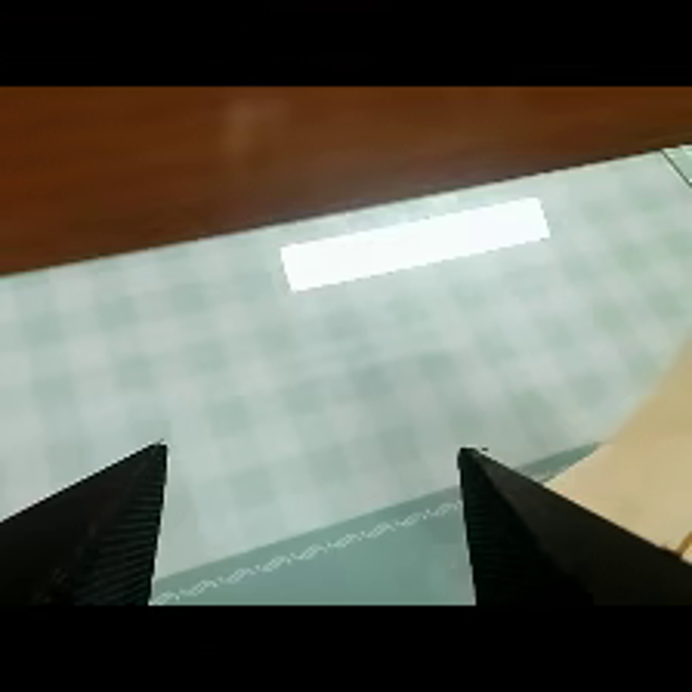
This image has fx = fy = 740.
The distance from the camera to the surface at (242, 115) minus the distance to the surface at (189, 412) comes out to 0.219 metres.
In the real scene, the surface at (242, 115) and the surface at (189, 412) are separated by 0.427 metres, point to point.
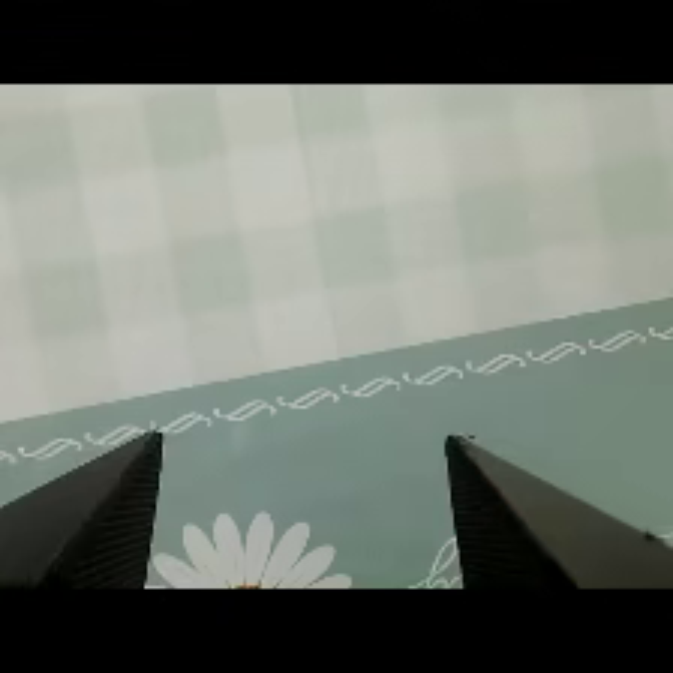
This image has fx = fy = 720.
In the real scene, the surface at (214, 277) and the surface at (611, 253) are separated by 0.217 metres, point to point.
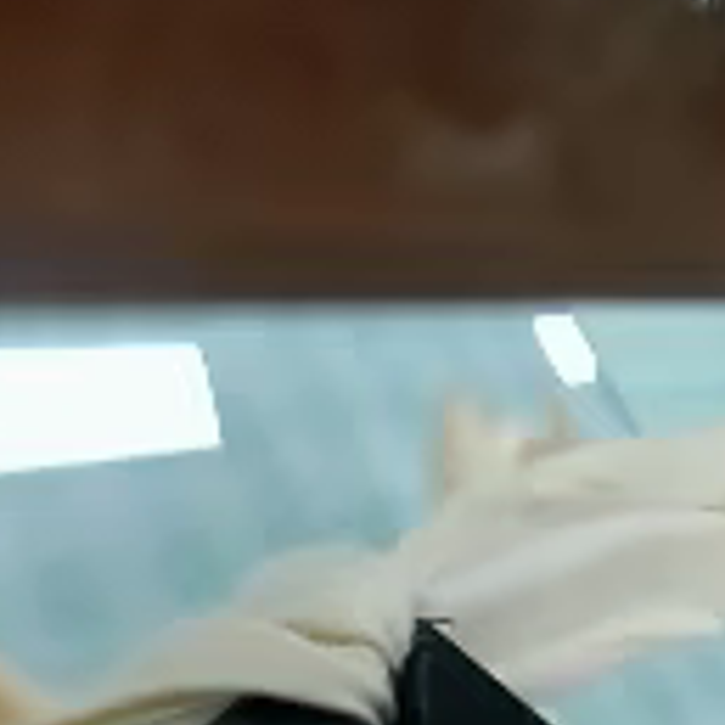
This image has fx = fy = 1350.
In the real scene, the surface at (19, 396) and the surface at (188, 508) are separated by 0.110 metres, point to point.
